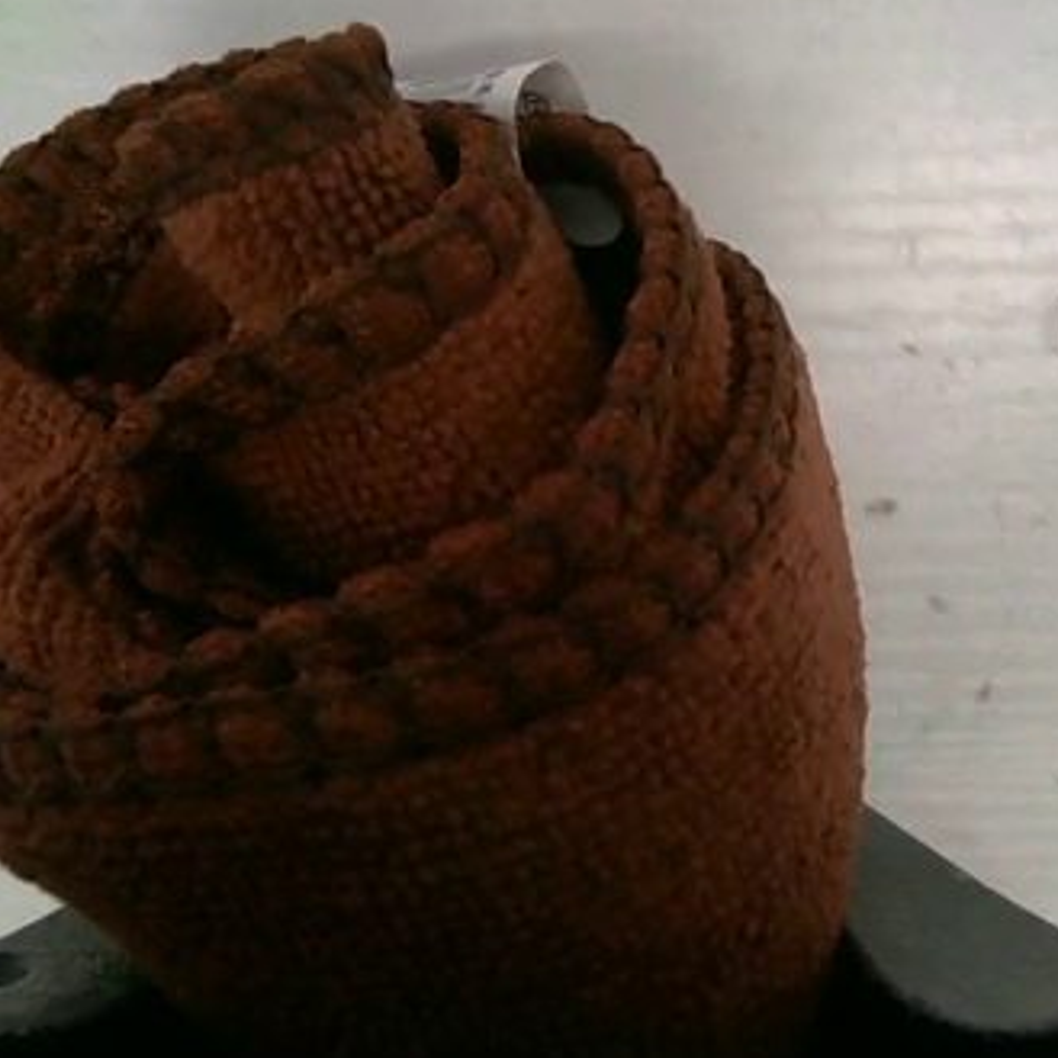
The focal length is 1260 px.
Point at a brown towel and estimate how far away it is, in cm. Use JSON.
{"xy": [374, 612], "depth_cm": 6.3}
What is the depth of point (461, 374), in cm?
6.6
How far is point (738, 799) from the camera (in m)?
0.07
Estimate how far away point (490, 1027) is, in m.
0.07
